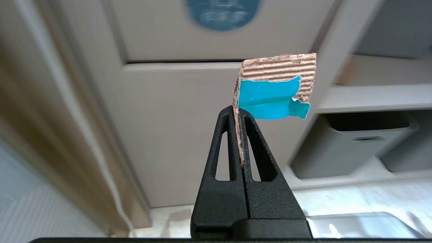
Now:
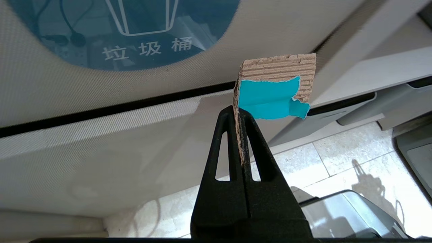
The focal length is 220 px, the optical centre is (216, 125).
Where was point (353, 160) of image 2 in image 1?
[409, 212]
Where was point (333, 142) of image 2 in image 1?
[382, 189]
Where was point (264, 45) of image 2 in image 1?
[282, 26]
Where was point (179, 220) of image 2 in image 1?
hidden
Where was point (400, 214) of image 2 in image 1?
out of view
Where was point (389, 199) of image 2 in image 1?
out of view
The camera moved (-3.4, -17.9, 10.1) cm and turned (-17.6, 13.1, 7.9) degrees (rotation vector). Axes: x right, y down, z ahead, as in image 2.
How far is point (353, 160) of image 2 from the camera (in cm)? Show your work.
In image 1: (409, 212)
Lens distortion: small
Corrected for the turn = (409, 212) rotated by (17.6, -13.1, -7.9) degrees = (331, 115)
Shift in y = 115 - 160 = -45 px
Pixels from centre = 115 - 125 = -10 px
Depth = (focal length * move down - pixels from centre * move ahead) / shift = (220 * (-17.9) - (-10) * 10.1) / (-45) = (-3938 - (-101)) / (-45) = -3837 / (-45) = 85.3 cm
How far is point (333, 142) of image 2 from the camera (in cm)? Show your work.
In image 1: (382, 189)
Lens distortion: small
Corrected for the turn = (382, 189) rotated by (17.6, -13.1, -7.9) degrees = (312, 99)
Shift in y = 99 - 142 = -43 px
Pixels from centre = 99 - 125 = -26 px
Depth = (focal length * move down - pixels from centre * move ahead) / shift = (220 * (-17.9) - (-26) * 10.1) / (-43) = (-3938 - (-262.6)) / (-43) = -3675.4 / (-43) = 85.5 cm
